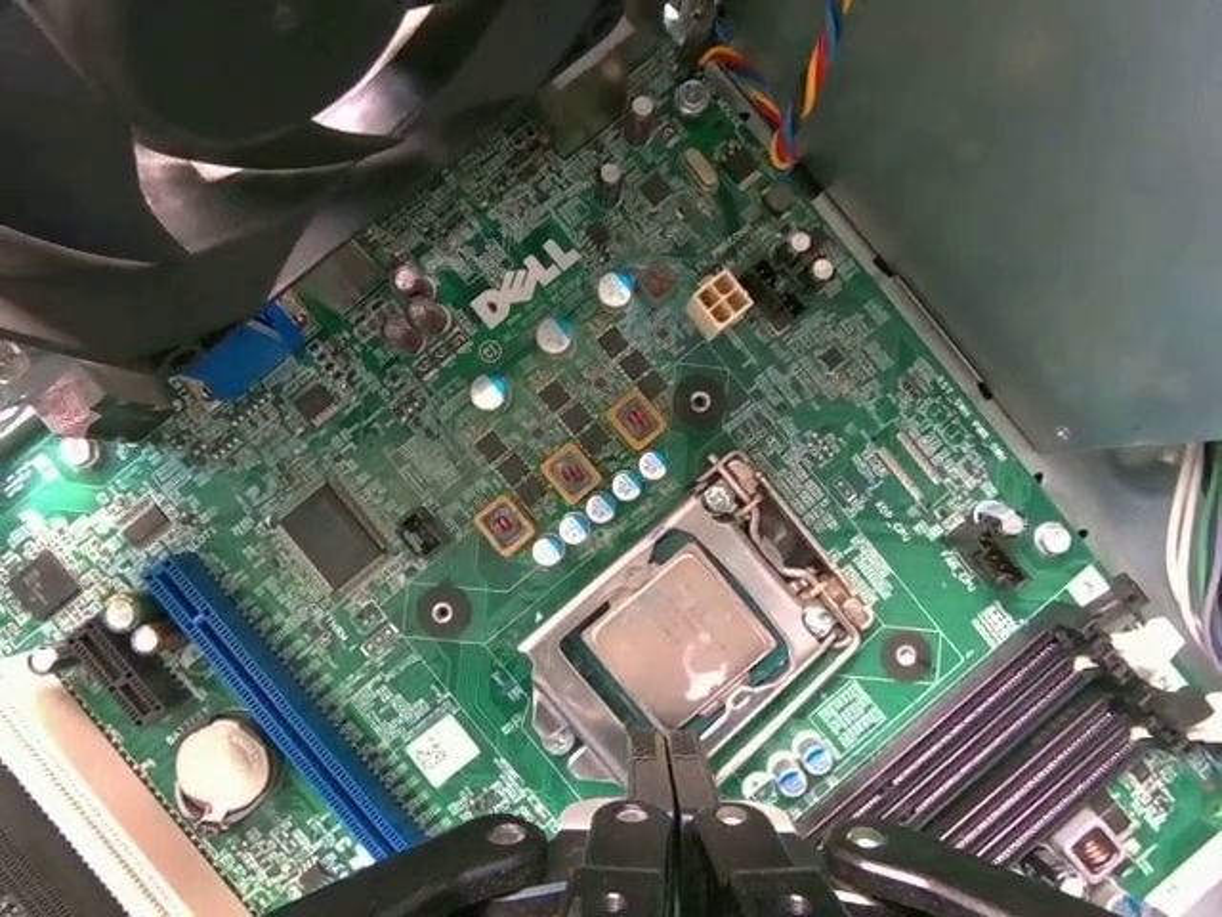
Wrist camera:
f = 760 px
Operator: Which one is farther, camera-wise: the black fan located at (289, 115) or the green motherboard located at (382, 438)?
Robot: The green motherboard
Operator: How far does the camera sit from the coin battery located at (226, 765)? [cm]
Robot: ~15.6 centimetres
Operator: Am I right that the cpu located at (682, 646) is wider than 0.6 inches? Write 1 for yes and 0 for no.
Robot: 1
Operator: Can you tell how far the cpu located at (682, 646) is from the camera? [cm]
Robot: ~16.0 centimetres
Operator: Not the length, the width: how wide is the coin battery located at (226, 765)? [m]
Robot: ~0.022 metres
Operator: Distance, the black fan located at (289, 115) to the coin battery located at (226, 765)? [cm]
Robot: ~13.2 centimetres
